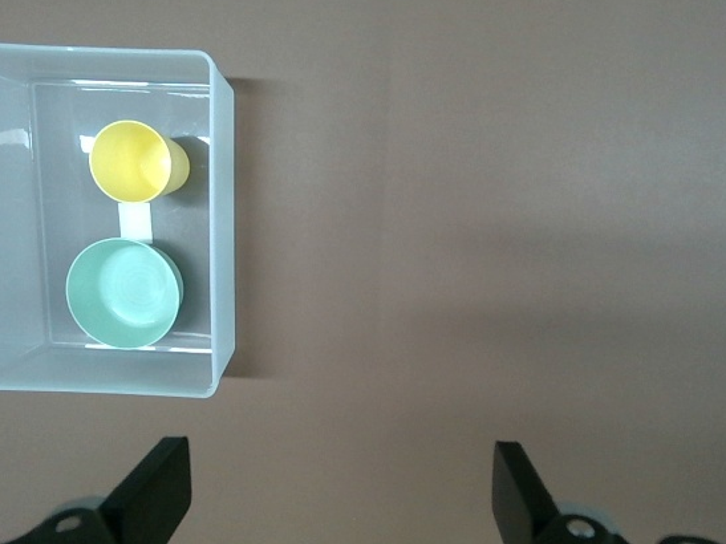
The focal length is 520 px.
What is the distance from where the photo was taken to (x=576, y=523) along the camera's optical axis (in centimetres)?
10.4

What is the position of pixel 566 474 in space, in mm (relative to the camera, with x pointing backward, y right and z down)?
(-615, 247, 246)

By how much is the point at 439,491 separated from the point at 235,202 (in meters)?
0.420

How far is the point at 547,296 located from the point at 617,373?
12.8cm

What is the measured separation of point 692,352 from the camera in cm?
58.8

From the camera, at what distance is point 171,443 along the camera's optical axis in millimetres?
143

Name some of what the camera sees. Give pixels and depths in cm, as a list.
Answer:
- cup (133, 161): 54.6 cm
- bowl (124, 295): 59.4 cm

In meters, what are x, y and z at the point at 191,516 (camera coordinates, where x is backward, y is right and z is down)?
(-0.633, -0.211, 0.302)

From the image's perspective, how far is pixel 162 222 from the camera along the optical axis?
580 mm

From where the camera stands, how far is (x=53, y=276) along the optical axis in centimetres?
59.4

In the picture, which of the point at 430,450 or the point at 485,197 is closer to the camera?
the point at 485,197

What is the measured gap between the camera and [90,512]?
0.110m

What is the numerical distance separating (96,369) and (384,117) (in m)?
0.410

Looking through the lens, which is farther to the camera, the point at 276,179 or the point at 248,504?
the point at 248,504

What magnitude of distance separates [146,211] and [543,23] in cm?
47.6

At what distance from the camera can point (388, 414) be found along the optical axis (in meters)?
0.607

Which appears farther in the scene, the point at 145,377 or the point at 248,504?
the point at 248,504

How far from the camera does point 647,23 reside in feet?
1.756
